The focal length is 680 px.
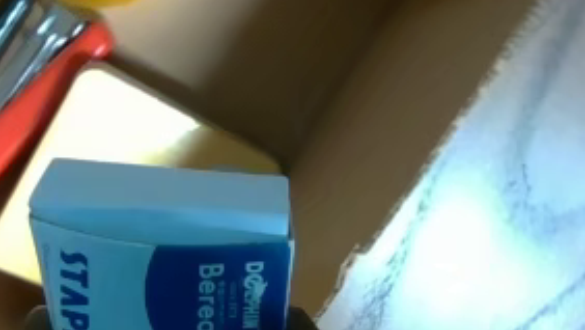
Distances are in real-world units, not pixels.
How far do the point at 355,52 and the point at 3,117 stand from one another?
12.6cm

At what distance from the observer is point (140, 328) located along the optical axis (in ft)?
0.246

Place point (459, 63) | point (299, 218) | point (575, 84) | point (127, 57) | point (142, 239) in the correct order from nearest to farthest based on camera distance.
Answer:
1. point (142, 239)
2. point (459, 63)
3. point (299, 218)
4. point (127, 57)
5. point (575, 84)

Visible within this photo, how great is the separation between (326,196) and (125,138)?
6.9cm

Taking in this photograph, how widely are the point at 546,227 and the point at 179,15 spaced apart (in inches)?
6.31

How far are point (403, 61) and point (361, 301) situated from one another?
113 millimetres

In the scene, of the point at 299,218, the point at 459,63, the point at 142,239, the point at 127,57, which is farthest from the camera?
the point at 127,57

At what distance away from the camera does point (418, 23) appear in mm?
207

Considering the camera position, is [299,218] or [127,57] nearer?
[299,218]

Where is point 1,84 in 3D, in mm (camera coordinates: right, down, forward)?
(-100, -28, 219)

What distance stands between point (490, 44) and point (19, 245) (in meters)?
0.162

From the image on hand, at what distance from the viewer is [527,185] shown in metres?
0.274

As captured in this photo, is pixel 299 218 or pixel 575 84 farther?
pixel 575 84

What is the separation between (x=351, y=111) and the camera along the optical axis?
0.224 meters

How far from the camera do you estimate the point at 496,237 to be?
0.278 meters

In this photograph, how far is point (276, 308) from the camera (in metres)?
0.077

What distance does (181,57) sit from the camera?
23.8 cm

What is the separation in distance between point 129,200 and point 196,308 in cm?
1.4

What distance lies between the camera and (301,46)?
0.243m

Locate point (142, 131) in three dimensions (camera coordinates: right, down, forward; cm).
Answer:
(-5.0, -1.1, 22.0)

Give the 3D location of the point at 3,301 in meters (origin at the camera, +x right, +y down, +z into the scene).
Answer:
(-0.107, 0.051, 0.240)

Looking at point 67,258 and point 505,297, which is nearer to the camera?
point 67,258

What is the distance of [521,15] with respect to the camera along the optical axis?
151mm
